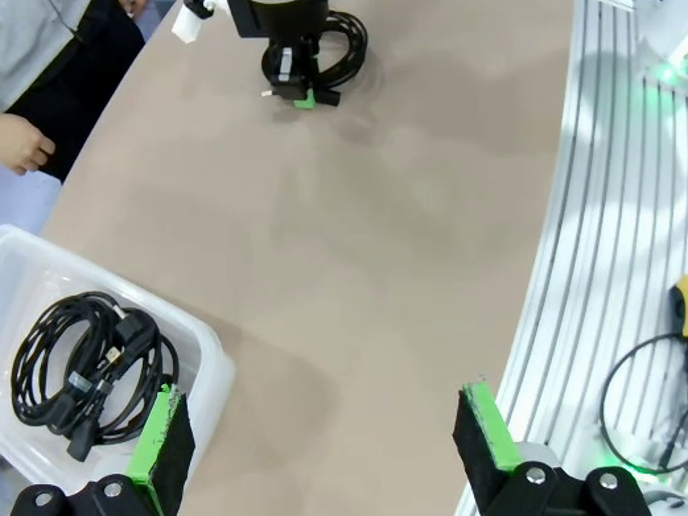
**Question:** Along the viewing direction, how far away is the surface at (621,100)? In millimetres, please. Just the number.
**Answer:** 676

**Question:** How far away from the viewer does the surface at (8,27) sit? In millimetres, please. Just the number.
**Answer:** 541

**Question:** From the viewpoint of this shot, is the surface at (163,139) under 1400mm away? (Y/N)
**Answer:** Y.

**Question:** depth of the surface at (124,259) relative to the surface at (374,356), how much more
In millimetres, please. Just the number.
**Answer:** 71

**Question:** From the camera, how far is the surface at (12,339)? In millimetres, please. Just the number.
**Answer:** 492

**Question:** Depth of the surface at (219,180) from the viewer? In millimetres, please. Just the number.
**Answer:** 545

